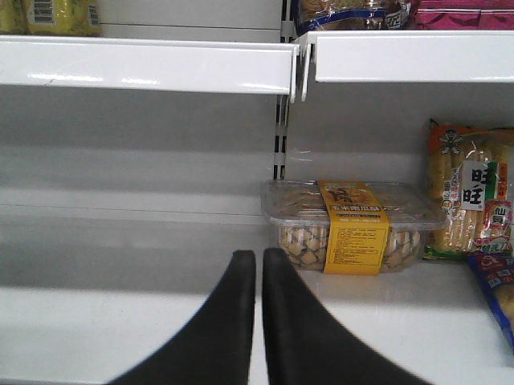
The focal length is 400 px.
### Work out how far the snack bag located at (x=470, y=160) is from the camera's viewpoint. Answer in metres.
0.576

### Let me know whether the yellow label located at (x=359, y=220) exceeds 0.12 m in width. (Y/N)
N

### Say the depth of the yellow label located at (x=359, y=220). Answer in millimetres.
497

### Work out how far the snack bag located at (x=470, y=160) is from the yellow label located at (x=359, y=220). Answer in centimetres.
21.0

